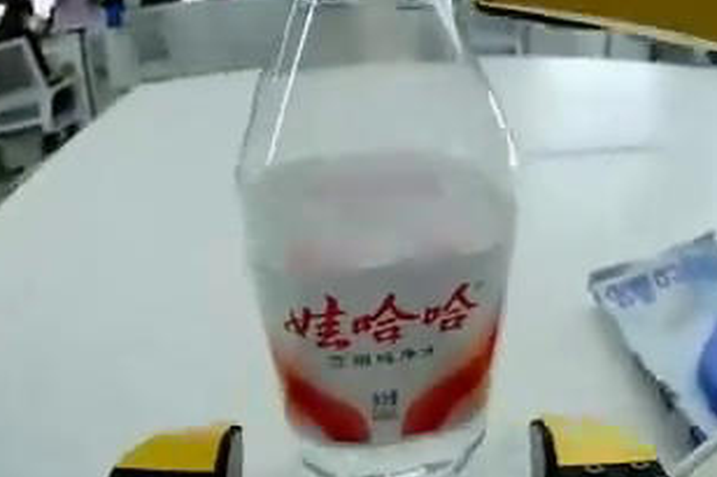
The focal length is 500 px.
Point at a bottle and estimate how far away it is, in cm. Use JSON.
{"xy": [375, 166], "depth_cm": 7.4}
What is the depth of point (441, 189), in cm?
7.7
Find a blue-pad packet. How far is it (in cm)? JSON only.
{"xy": [676, 301], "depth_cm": 21.5}
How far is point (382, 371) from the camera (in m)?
0.088
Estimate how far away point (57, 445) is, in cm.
15.9
